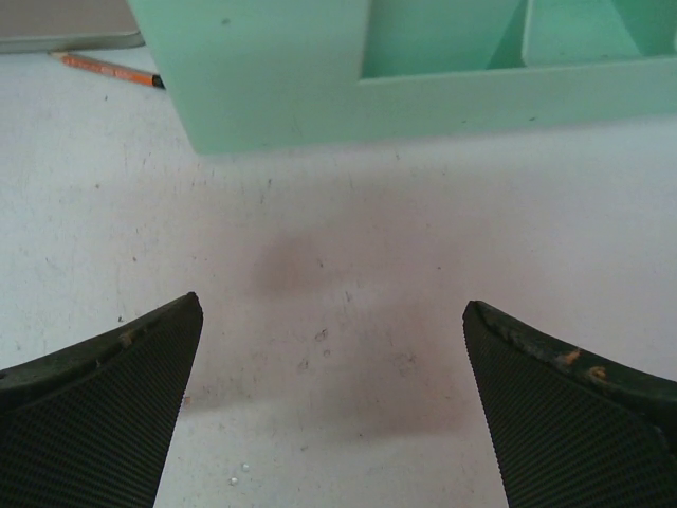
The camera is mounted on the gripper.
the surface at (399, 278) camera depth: 200 mm
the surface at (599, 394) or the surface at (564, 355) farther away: the surface at (564, 355)
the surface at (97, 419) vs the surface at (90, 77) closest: the surface at (97, 419)
